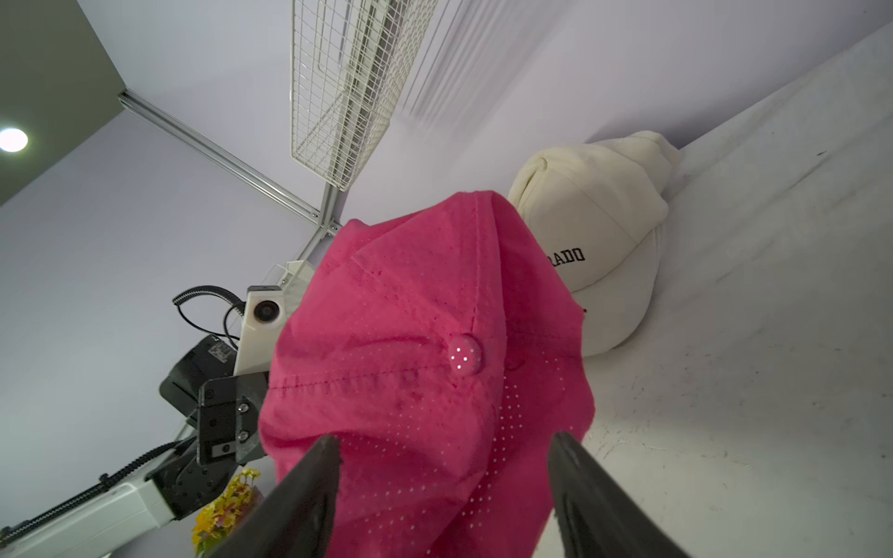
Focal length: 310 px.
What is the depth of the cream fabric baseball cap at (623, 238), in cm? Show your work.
Actual size ~ 16.2 cm
Edge pixels: (579, 145), (650, 295)
Apparent size = sqrt((650 - 579)**2 + (295 - 145)**2) = 166 px
Distance from the camera = focal length * actual size / apparent size = 310 * 16.2 / 166 = 30.3 cm
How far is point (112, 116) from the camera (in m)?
0.771
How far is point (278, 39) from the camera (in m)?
0.488
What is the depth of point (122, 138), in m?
0.772
